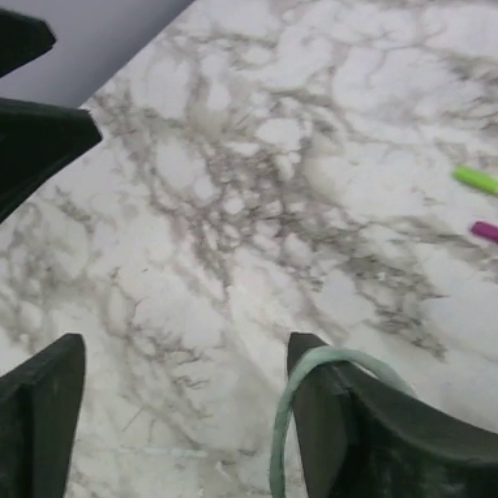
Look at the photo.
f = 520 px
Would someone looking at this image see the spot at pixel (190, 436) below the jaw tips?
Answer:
yes
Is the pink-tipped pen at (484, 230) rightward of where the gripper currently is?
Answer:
yes
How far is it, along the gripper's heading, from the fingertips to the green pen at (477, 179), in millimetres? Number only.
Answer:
275
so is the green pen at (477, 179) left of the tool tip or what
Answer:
no
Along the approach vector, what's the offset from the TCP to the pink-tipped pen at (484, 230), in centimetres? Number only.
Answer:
22.7
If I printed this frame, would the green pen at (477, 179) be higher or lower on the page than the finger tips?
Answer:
higher
